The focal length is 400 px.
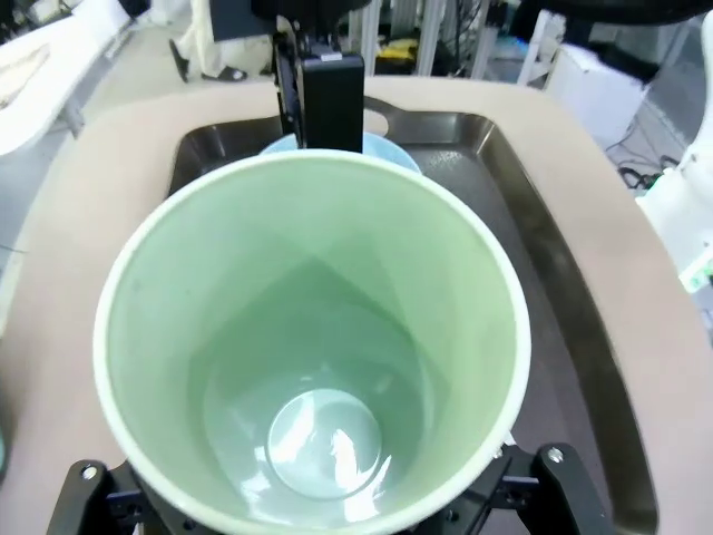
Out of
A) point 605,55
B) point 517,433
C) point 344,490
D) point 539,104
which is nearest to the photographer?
point 344,490

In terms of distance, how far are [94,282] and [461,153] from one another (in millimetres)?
335

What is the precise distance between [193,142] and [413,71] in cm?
174.1

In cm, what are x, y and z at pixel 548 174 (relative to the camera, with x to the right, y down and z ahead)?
(19.8, -10.1, 35.9)

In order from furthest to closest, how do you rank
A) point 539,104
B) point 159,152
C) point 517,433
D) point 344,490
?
point 539,104 > point 159,152 > point 517,433 > point 344,490

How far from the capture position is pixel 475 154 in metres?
0.359

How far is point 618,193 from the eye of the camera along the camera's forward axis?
0.354m

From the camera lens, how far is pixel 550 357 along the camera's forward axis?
24.8 centimetres

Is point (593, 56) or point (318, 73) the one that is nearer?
point (318, 73)

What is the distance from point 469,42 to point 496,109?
1.655 meters

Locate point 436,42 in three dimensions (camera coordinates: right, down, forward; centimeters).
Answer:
(40.6, -107.8, 162.8)

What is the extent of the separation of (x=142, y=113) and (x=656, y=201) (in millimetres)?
682

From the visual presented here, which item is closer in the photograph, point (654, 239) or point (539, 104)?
point (654, 239)

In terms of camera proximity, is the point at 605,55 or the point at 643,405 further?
the point at 605,55

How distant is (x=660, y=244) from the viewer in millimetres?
319

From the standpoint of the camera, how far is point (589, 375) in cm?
23.1

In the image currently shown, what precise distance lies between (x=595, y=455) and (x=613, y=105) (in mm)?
2045

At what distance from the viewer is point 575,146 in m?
0.392

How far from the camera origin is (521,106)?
42.8 centimetres

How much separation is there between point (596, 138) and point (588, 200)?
190.8 centimetres

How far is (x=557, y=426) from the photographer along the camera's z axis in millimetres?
221

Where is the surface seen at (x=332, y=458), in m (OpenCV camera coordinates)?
(-0.007, 0.078, 0.161)

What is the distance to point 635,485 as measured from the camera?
7.11 inches
